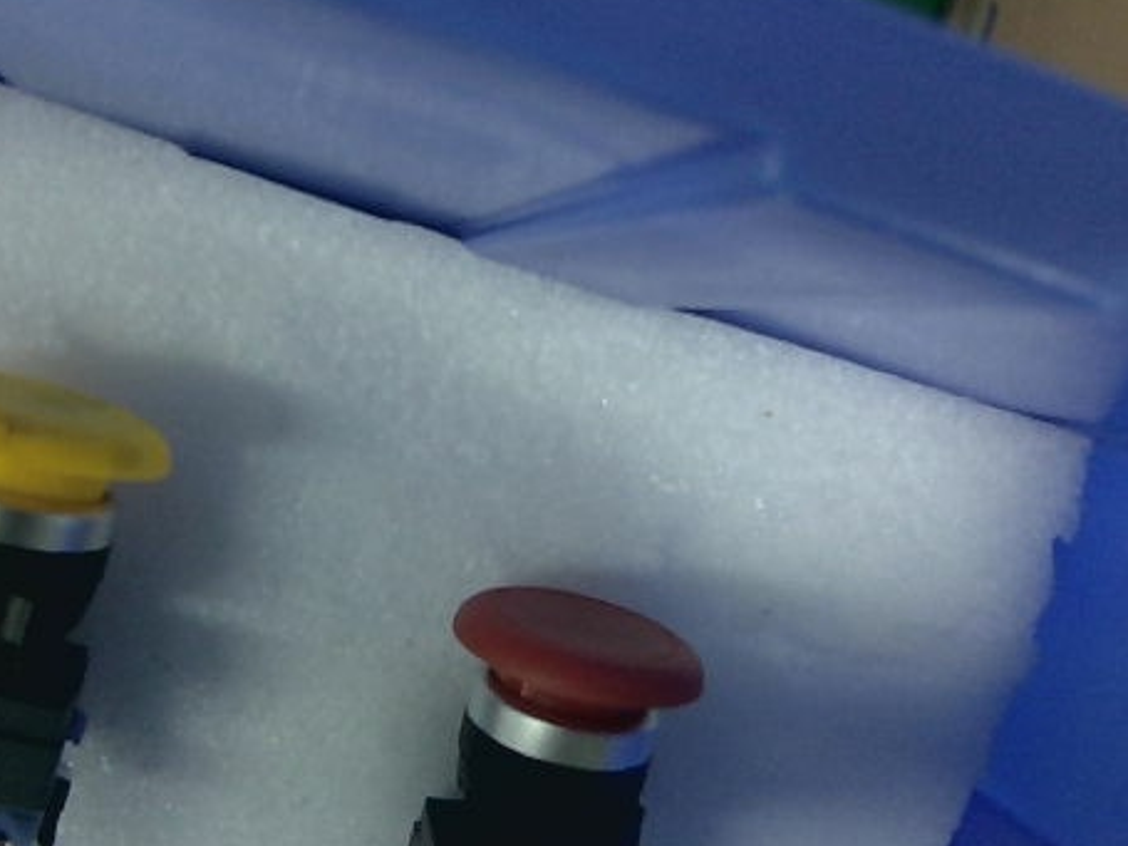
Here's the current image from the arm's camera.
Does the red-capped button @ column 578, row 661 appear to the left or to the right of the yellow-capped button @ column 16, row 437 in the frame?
Right.
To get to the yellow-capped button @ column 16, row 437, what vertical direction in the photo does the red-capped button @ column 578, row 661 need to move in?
Up.
